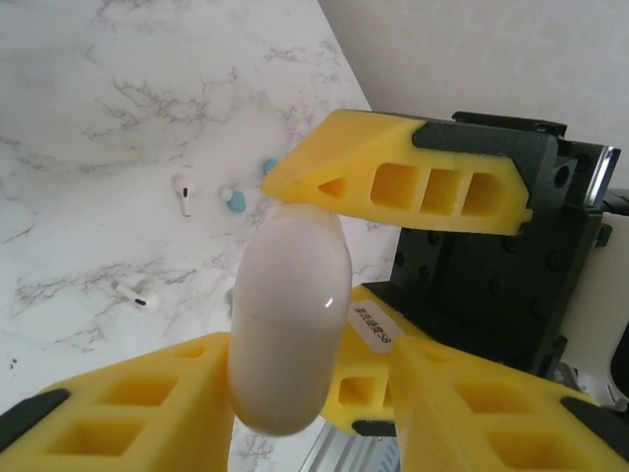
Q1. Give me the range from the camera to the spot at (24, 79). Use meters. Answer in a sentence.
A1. The estimated depth of the spot at (24, 79) from the camera is 0.264 meters.

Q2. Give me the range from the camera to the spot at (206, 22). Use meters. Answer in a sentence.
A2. The estimated depth of the spot at (206, 22) from the camera is 0.409 meters.

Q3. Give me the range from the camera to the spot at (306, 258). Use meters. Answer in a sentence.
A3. The estimated depth of the spot at (306, 258) from the camera is 0.070 meters.

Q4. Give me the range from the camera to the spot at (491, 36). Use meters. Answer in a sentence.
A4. The estimated depth of the spot at (491, 36) from the camera is 0.576 meters.

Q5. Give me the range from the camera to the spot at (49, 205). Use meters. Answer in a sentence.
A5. The estimated depth of the spot at (49, 205) from the camera is 0.257 meters.

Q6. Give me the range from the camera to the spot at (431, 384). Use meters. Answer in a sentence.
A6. The estimated depth of the spot at (431, 384) from the camera is 0.064 meters.

